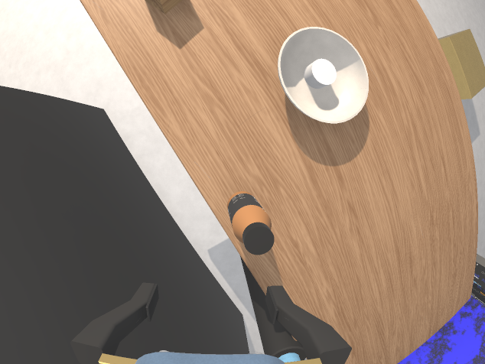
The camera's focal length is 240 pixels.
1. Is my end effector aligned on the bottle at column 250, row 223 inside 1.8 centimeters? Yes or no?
no
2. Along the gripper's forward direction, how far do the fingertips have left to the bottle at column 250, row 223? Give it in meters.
0.103 meters
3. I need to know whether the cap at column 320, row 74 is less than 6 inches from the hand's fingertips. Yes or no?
no
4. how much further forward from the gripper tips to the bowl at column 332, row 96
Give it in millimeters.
211 millimeters
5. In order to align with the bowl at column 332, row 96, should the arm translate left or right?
right
